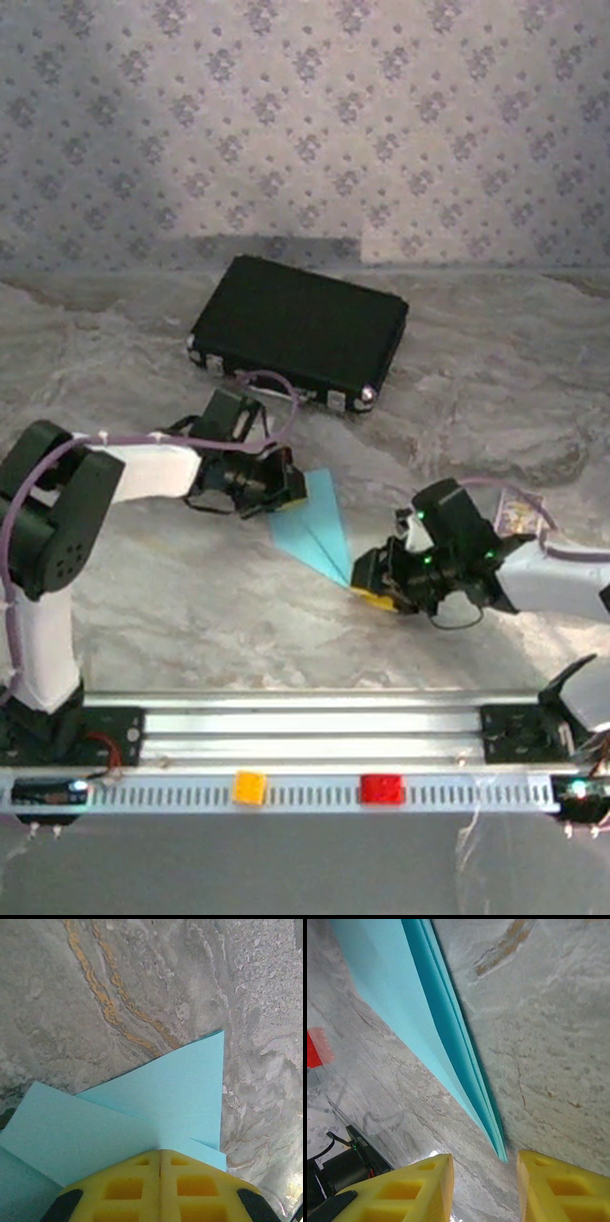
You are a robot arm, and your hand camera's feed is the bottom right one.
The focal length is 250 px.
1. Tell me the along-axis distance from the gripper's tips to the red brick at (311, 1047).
32.8 centimeters
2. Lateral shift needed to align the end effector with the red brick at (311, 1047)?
left by 29.4 centimeters
